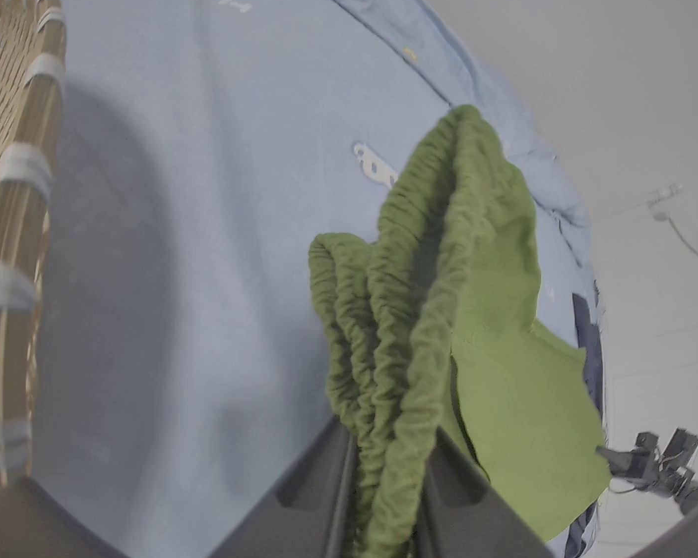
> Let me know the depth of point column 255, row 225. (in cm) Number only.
12.9
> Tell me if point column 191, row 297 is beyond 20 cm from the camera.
no
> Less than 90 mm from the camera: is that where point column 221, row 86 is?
no
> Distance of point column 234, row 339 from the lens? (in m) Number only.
0.110
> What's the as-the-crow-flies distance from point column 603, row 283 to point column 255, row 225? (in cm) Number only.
130.4
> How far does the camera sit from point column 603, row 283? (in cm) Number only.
77.6
